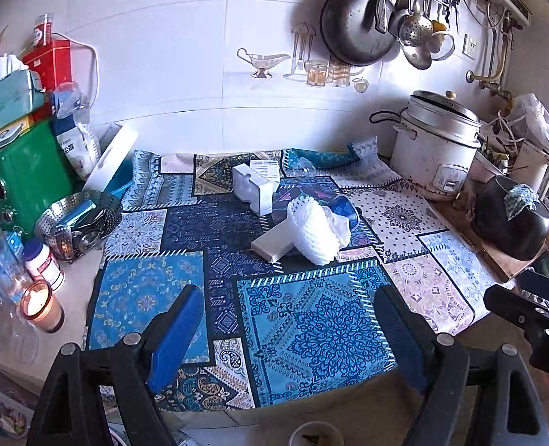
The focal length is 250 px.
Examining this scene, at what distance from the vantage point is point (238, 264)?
38.5 cm

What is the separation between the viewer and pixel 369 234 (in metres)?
0.46

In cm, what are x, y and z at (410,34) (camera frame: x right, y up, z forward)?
(33.1, 47.5, 42.3)

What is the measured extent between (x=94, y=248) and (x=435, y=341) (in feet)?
1.66

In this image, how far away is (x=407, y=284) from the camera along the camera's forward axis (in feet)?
1.19

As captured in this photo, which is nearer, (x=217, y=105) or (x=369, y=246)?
(x=369, y=246)

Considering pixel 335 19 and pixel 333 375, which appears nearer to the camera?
pixel 333 375

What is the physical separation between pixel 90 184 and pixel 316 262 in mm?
455

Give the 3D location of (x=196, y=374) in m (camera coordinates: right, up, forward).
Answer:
(-0.094, -0.176, 0.243)

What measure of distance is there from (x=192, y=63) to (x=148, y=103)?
0.14 m

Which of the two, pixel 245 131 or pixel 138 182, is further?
pixel 245 131

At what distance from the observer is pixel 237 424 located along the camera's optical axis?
2.054ft

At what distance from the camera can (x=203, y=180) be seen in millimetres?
584

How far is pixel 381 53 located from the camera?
1.550ft

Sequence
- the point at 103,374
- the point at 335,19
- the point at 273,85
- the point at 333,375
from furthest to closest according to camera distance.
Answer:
the point at 273,85 > the point at 335,19 > the point at 333,375 > the point at 103,374

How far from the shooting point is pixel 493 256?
0.38m

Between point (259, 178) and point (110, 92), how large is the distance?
431 millimetres

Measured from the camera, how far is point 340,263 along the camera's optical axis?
396mm

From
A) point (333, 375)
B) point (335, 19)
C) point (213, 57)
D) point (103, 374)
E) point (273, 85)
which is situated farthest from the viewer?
point (273, 85)

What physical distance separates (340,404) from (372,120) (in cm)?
98.7

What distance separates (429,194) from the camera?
1.805 ft

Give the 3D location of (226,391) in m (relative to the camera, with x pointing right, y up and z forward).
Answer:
(-0.057, -0.188, 0.231)

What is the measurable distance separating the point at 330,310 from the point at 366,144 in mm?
428
